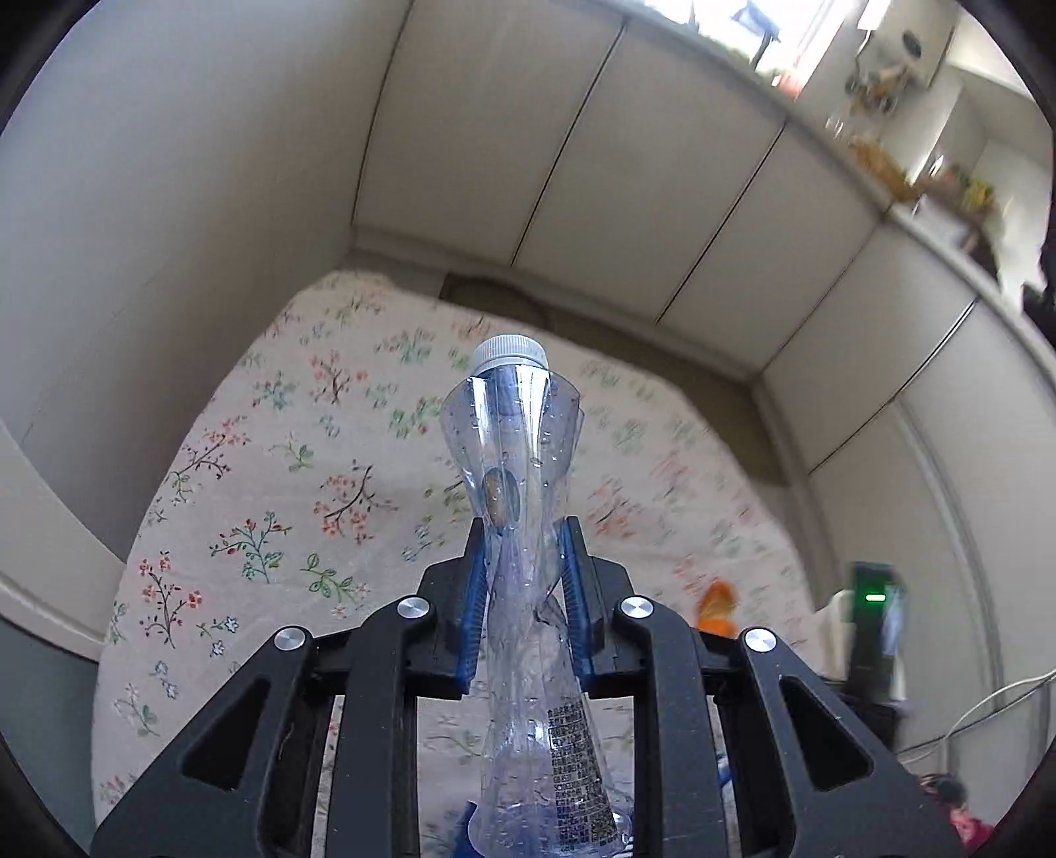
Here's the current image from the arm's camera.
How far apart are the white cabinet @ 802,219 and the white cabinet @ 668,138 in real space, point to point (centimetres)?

Approx. 39.3 cm

